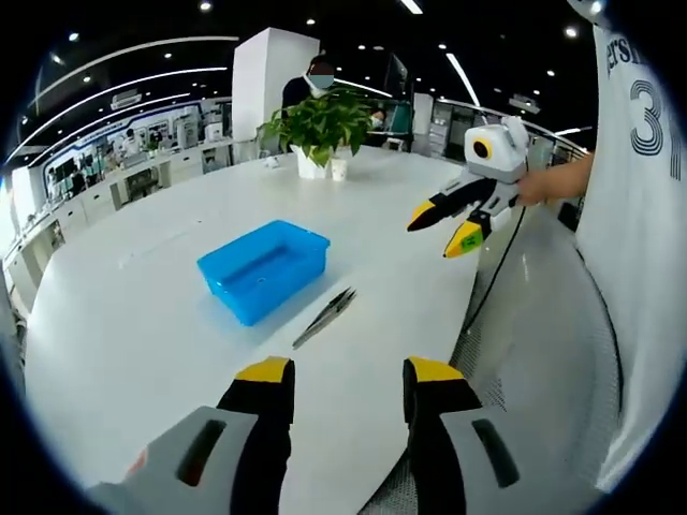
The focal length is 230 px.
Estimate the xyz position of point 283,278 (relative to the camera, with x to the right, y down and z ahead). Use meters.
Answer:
(-0.078, 0.024, 0.276)

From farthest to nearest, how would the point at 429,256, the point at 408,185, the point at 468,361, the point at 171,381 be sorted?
the point at 408,185
the point at 429,256
the point at 468,361
the point at 171,381

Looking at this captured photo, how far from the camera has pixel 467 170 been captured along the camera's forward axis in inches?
10.62

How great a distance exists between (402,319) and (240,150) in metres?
3.402

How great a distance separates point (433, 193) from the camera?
75.4cm

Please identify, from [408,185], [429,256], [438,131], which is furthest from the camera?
[438,131]

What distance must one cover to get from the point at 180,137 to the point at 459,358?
11.968 ft

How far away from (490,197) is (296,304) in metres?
0.281

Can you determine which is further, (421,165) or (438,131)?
(438,131)

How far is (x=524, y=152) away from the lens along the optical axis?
18.5 centimetres

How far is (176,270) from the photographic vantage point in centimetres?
32.4

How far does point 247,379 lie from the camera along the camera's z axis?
0.267 ft

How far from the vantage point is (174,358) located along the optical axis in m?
0.194

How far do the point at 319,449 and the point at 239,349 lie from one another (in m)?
0.142

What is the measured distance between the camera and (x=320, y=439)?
0.505ft

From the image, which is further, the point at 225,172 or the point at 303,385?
the point at 225,172

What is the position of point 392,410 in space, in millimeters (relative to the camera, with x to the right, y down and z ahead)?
(45, 147, 181)

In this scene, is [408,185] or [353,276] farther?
[408,185]

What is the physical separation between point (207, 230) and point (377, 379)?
0.463 m

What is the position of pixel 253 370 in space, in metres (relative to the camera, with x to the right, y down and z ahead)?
(-0.042, 0.051, 0.088)

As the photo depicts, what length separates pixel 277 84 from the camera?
2.322 meters

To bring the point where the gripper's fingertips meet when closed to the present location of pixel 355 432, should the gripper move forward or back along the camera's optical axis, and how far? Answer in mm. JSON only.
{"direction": "forward", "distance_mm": 46}

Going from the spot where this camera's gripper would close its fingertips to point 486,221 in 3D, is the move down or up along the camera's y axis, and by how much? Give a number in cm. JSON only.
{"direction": "up", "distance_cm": 10.0}

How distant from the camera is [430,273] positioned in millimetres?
365

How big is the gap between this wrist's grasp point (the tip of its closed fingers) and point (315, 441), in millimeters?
115

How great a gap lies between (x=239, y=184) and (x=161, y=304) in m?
0.611

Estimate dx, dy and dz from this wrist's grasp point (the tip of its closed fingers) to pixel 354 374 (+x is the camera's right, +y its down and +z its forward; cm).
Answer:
(0.5, 6.3, 9.9)
